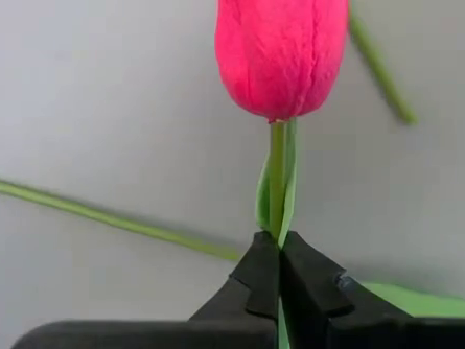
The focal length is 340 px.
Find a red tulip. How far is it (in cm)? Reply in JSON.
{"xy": [279, 36], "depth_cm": 7.5}
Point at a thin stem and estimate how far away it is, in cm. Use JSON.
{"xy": [31, 194], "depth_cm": 14.6}
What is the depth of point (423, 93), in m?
0.14
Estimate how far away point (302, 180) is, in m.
0.15
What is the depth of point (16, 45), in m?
0.13
